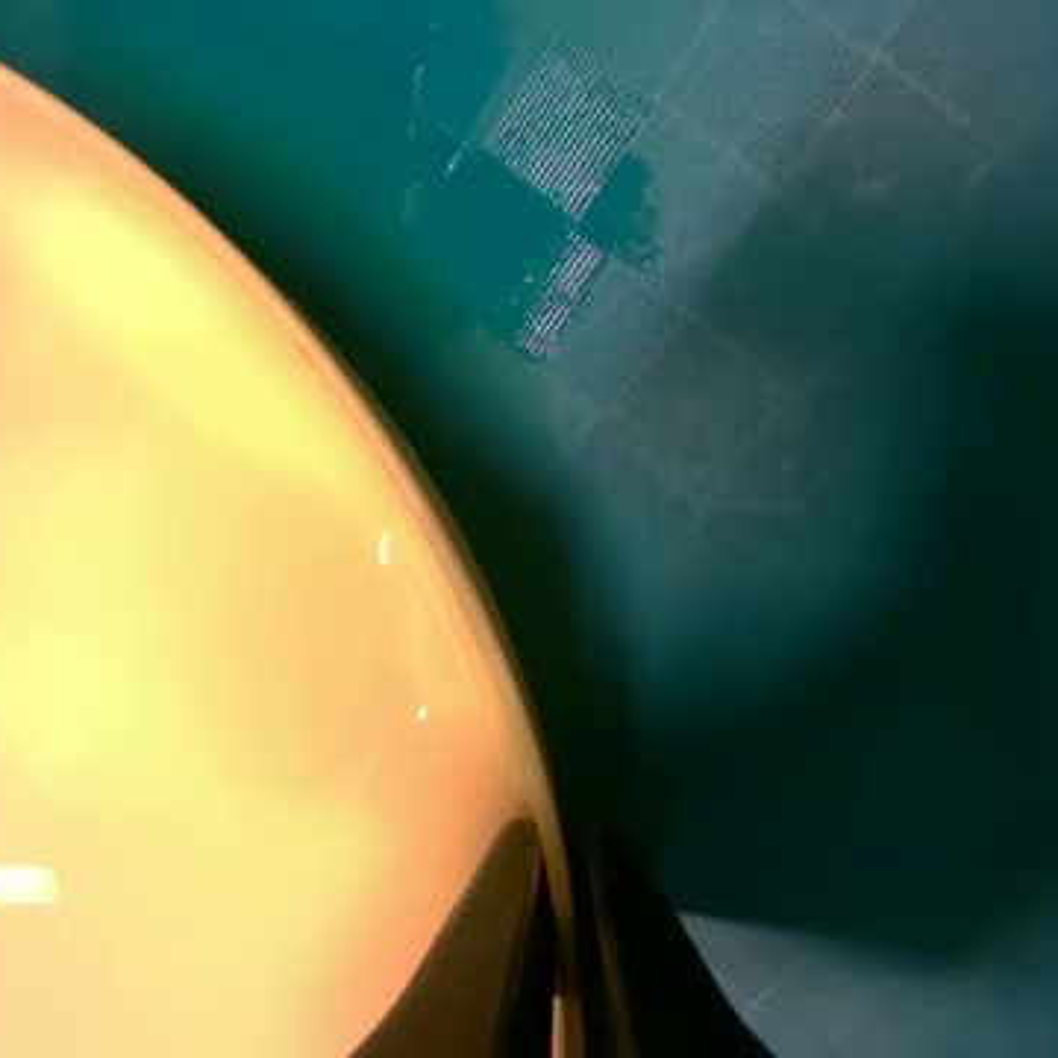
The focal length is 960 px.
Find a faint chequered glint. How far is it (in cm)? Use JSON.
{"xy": [565, 121], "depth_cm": 8.5}
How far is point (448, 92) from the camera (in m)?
0.088
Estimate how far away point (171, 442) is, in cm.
10.3
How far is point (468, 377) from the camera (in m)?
0.093
